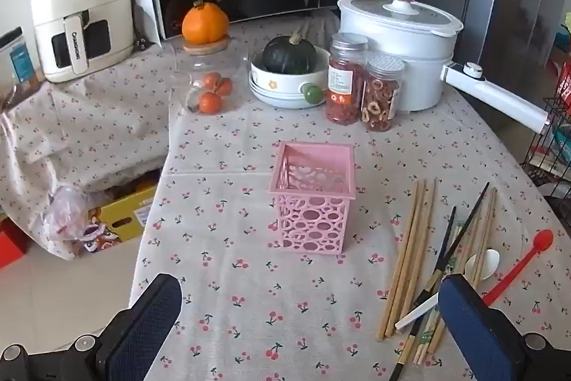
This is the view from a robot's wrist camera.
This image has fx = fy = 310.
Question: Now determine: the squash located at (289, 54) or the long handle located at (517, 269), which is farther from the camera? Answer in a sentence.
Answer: Seen from the camera, of the squash located at (289, 54) and the long handle located at (517, 269) the further one is the squash.

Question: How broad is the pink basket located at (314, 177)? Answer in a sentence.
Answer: The real width of the pink basket located at (314, 177) is roughly 0.071 m.

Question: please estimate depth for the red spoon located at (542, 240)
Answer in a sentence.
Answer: As far as I can tell, the red spoon located at (542, 240) is 0.340 m from the camera.

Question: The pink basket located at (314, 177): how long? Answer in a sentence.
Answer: At its longest, the pink basket located at (314, 177) measures roughly 0.119 m.

